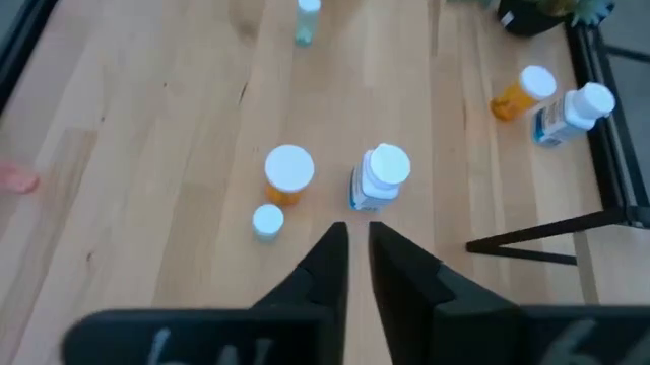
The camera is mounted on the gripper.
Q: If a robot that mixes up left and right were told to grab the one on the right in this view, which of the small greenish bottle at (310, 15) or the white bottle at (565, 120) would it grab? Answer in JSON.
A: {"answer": "the small greenish bottle"}
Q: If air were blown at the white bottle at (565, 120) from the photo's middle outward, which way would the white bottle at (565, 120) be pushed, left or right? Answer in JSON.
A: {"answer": "right"}
